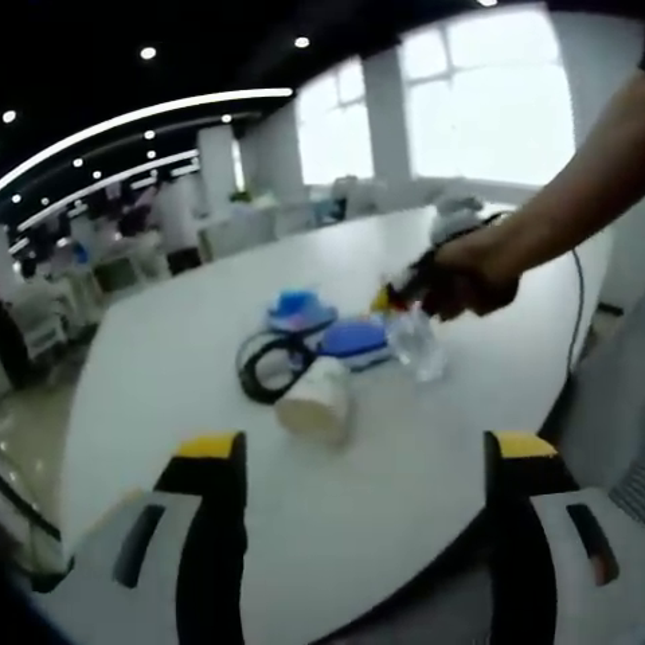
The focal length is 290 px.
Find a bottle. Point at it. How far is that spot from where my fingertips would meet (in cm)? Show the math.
Where the fingertips would meet: at (355, 425), depth ≈ 12.4 cm
Bottle: at (411, 339), depth ≈ 35.6 cm
Ahead = object depth - fingertip depth = 35.6 - 12.4 = 23.2 cm
Right of the fingertips ≈ 6.6 cm
Down from the fingertips ≈ -2.0 cm
Distance = √(ahead² + right² + down²) = √(23.2² + 6.6² + (-2.0)²) = 24.2 cm
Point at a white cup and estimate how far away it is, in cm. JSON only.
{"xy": [313, 410], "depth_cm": 26.4}
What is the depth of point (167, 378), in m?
0.40
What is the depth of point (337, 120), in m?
3.35
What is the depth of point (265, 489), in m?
0.23
